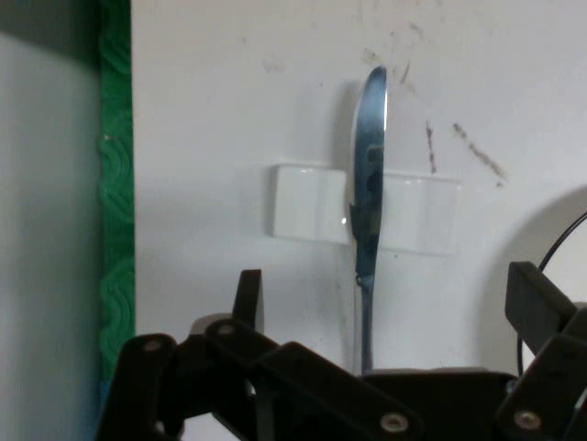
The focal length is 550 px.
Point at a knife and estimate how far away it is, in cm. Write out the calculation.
Position in the image: (368, 144)
Opposite edges: (351, 219), (380, 220)
Size in pixels = sqrt((380 - 351)^2 + (220 - 219)^2) = 29 px
Actual size: about 1.6 cm
Depth = focal length * actual size / size in pixels = 550 * 1.6 / 29 = 30.3 cm
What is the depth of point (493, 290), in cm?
31.1
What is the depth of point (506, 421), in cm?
9.2
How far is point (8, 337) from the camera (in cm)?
43.7
